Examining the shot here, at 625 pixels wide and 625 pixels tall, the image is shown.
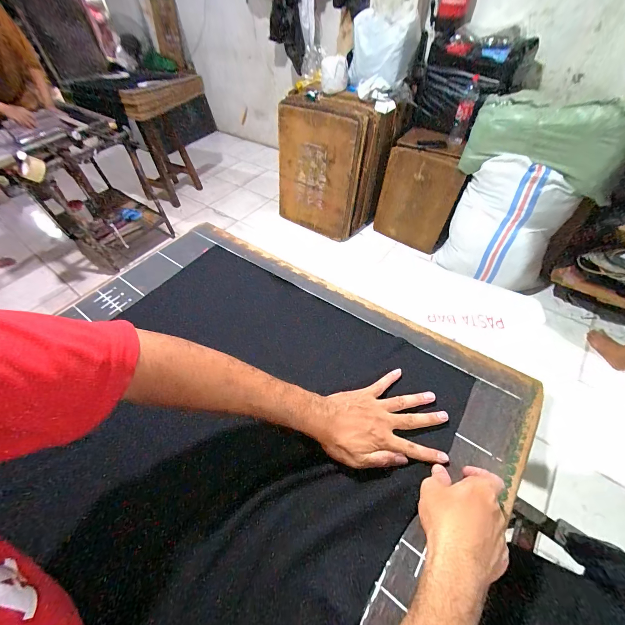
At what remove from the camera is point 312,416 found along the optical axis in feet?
1.217

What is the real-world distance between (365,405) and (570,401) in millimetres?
1554

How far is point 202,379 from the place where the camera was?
0.318 m

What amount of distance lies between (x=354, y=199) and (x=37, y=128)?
186.1 centimetres

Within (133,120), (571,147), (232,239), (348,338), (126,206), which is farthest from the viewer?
(126,206)

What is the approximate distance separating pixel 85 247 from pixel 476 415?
2.585 m

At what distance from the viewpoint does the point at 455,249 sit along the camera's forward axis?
1.840 m

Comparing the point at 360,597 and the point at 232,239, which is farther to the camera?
the point at 232,239

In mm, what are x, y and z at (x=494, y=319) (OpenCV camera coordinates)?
(621, 25, 993)

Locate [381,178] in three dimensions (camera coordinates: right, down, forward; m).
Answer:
(0.495, -0.971, 2.102)

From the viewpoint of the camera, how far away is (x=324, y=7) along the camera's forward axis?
201.4 centimetres

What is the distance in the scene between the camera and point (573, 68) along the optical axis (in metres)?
1.538

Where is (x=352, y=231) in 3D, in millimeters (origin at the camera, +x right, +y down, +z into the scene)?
(304, -617, 2214)

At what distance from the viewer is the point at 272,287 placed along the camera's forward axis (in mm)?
602

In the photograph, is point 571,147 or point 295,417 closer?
point 295,417

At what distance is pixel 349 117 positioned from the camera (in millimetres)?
1761

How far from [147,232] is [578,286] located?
2752 millimetres

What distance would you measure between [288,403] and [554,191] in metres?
1.675

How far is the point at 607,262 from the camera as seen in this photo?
157.3 centimetres

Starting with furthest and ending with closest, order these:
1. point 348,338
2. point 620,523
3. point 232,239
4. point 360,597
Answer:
point 620,523 > point 232,239 > point 348,338 > point 360,597

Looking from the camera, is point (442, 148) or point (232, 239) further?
point (442, 148)

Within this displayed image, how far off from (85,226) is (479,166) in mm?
2440

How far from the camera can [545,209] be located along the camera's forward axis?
1408 millimetres
